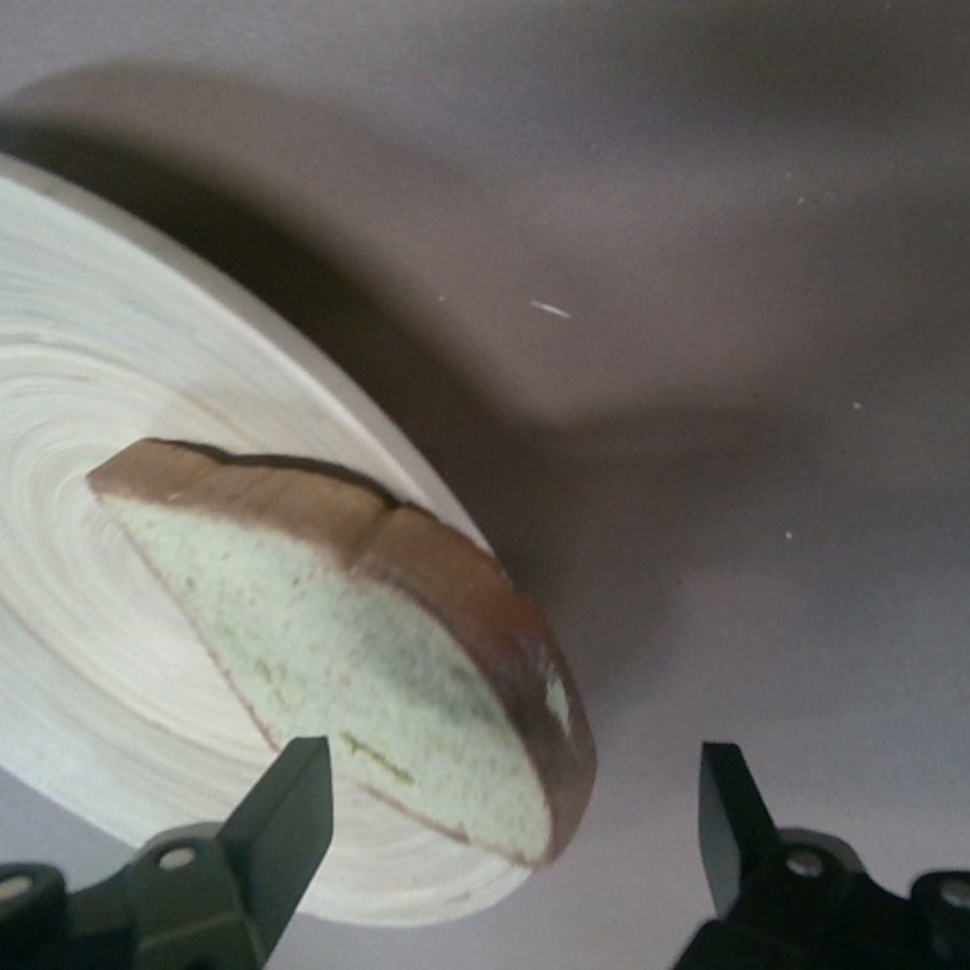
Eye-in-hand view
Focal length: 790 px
Operator: Fingertips to the bread seen at <346, 647>: how far? Use millimetres. Number only.
Robot: 54
Operator: What forward distance along the tool axis separates the fingertips from the plate seen at <43, 508>? Use millimetres. Number only.
Robot: 109
Operator: I'm aiming for the plate seen at <43, 508>: left or right from here?
Robot: left
